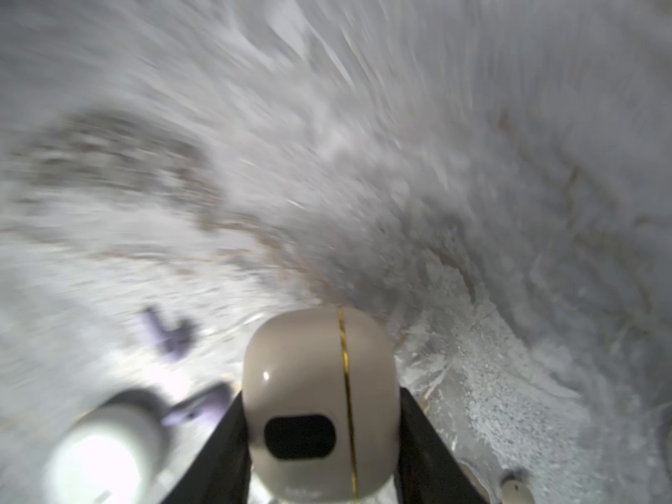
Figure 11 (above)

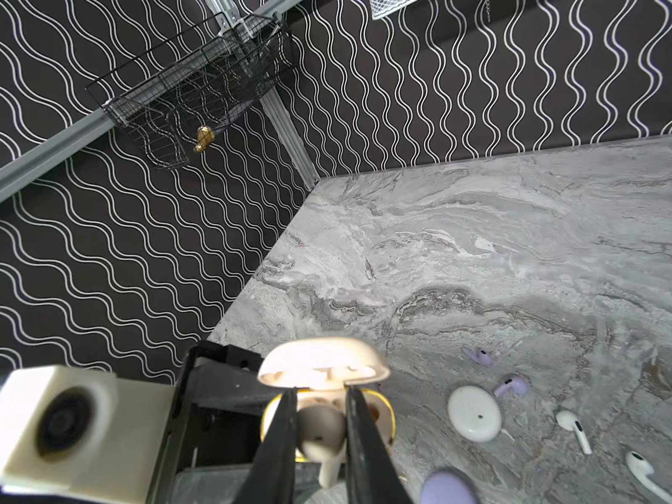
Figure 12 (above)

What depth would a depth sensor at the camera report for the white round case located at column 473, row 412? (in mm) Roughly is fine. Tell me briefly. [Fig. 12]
It's 299 millimeters away.
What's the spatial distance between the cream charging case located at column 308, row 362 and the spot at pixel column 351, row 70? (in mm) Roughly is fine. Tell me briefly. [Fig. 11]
Estimated: 152 millimeters.
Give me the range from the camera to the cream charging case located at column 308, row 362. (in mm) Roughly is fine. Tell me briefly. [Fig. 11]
71 millimeters.
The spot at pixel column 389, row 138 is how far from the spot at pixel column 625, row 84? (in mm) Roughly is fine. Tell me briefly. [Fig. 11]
Looks like 144 millimeters.
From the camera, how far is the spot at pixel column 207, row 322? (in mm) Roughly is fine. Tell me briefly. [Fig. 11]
153 millimeters or so.
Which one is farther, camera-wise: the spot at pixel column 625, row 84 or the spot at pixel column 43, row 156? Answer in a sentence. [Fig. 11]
The spot at pixel column 625, row 84 is the farther one.
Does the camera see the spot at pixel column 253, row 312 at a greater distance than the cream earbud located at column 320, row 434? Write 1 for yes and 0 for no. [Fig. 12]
1
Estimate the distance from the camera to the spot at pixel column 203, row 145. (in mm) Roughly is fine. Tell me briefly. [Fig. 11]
It's about 152 millimeters away.
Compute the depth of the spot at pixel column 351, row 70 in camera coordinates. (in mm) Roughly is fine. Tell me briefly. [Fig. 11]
Roughly 159 millimeters from the viewpoint.
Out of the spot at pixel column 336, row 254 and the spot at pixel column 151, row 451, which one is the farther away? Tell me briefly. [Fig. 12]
Farther: the spot at pixel column 336, row 254
